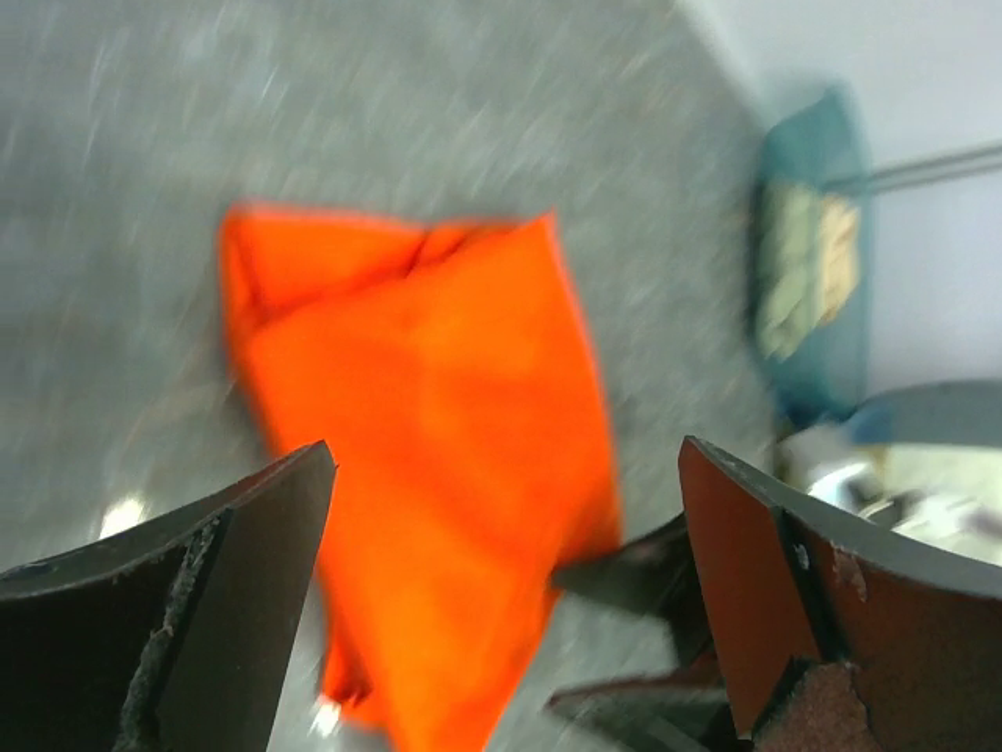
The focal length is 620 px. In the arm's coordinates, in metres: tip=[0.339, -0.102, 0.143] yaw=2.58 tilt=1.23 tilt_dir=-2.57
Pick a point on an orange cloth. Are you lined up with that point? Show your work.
Orange cloth: at (418, 348)
Where the gripper would land if lowered vertically: (247, 459)
Gap right in the picture ≈ 0.056 m
Gap up in the picture ≈ 0.047 m
Picture right, in the arm's axes = (cos(yaw), sin(yaw)) = (cos(2.58), sin(2.58)) = (-0.846, 0.533)
Picture up, in the arm's axes = (-sin(yaw), cos(yaw)) = (-0.533, -0.846)
Move = gap right × picture right + gap up × picture up = 0.056 × (-0.846, 0.533) + 0.047 × (-0.533, -0.846) = (-0.072, -0.010) m
Target = tip + move = (0.339, -0.102) + (-0.072, -0.010) = (0.267, -0.112) m
Distance to move = √((-0.072)² + (-0.010)²) = 0.073 m
Lined up (within 0.02 m)? 0.073 ≥ 0.02, so no
